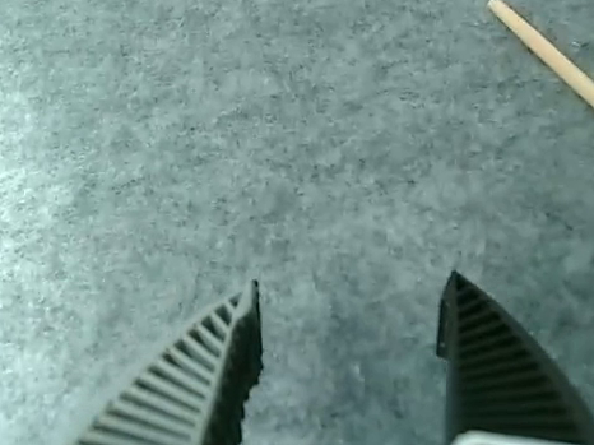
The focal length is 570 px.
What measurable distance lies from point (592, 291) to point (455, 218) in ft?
0.128

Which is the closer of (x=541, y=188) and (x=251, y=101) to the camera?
(x=541, y=188)

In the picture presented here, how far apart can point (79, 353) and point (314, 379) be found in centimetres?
6.6

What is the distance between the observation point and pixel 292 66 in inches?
7.42

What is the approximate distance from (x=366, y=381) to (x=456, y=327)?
0.156 ft

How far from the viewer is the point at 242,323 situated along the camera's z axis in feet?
0.371

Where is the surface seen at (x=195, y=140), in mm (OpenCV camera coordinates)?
(-32, -26, 184)

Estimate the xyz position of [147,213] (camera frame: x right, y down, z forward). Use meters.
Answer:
(-0.046, -0.003, 0.178)

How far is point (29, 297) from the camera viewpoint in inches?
6.83

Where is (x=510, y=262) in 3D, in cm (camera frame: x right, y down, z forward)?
(5.8, 1.1, 15.3)

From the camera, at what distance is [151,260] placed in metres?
0.171

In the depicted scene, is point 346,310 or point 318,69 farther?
point 318,69

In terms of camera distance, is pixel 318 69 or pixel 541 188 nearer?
pixel 541 188

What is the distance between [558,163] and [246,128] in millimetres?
94

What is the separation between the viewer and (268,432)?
14.9 cm

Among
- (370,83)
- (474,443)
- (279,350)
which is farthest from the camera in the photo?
(370,83)

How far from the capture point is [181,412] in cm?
9.0

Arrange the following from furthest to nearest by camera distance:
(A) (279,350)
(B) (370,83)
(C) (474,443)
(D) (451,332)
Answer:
(B) (370,83), (A) (279,350), (D) (451,332), (C) (474,443)

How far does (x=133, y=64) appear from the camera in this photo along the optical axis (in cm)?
20.0

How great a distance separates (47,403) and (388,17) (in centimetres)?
15.5

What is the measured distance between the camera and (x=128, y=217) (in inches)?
7.01

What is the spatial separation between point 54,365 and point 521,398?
128 mm

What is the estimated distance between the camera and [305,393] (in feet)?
0.494
